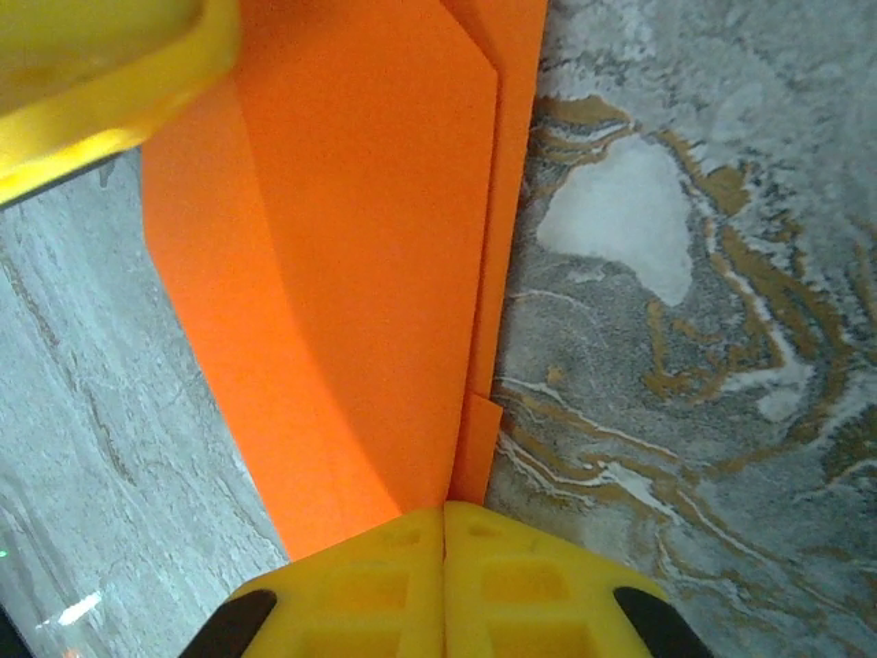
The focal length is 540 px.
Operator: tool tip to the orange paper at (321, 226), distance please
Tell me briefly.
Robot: 5.8 centimeters away.
